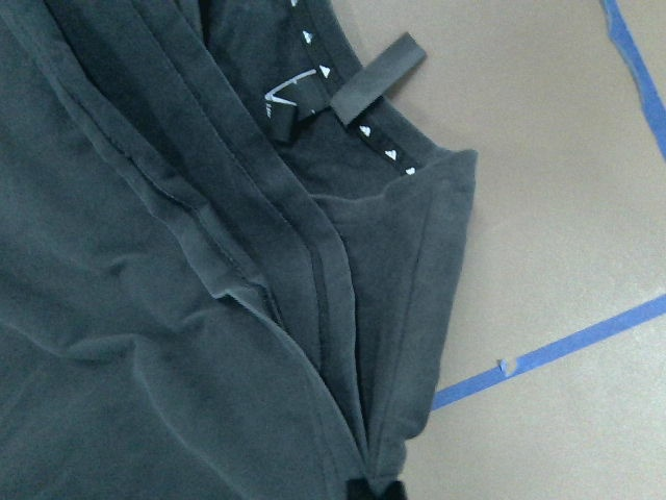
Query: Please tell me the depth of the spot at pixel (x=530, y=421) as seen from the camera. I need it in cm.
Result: That's 28.7 cm.
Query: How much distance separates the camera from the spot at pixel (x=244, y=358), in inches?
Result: Somewhere near 10.5 in.
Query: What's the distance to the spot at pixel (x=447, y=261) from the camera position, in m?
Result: Estimated at 0.225 m.
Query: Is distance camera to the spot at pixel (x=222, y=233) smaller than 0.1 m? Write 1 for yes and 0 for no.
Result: 0
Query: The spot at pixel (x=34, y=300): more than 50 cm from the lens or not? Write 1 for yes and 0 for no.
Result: 0
